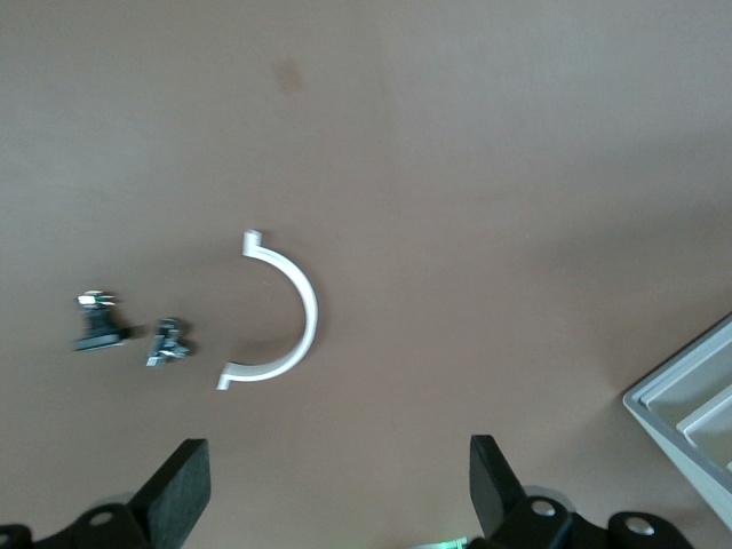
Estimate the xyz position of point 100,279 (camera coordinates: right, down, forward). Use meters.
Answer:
(-0.308, 0.000, 0.503)

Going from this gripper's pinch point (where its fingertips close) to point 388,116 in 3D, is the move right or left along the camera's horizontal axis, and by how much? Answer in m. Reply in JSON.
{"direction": "right", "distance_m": 0.030}

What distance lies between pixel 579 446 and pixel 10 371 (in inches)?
28.68

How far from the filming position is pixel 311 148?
47.2cm

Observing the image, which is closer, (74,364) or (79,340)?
(79,340)

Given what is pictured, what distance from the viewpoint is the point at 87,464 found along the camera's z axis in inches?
22.48

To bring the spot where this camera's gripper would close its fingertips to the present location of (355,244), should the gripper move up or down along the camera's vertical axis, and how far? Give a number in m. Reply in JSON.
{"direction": "up", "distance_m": 0.102}

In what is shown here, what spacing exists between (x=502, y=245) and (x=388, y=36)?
255mm

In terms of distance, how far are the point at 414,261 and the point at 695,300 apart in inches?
13.92

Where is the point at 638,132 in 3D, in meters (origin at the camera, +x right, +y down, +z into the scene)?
(0.295, -0.161, 0.481)

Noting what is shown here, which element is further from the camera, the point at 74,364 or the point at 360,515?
the point at 360,515

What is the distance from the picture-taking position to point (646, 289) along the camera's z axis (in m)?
0.534

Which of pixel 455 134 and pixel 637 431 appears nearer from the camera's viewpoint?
pixel 455 134

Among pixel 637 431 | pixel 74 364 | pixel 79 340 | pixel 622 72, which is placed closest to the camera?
pixel 622 72

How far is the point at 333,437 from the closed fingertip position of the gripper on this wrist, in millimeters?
437

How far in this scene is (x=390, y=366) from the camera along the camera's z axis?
1.804ft

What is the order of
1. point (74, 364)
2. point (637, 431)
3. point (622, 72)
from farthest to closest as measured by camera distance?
point (637, 431), point (74, 364), point (622, 72)

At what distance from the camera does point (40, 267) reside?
1.625 ft

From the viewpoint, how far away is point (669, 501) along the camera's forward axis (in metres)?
0.630

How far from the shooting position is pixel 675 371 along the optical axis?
0.545m

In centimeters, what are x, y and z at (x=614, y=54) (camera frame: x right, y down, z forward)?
(25.5, -23.4, 45.7)

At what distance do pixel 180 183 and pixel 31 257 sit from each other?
7.57 inches

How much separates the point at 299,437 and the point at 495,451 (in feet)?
1.585

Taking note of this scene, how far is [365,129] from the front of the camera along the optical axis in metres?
0.469

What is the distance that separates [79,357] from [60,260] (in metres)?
0.121

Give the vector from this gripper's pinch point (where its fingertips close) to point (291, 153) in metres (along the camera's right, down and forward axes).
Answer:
(-0.073, -0.196, 0.308)

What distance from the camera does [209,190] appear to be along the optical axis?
1.573 ft
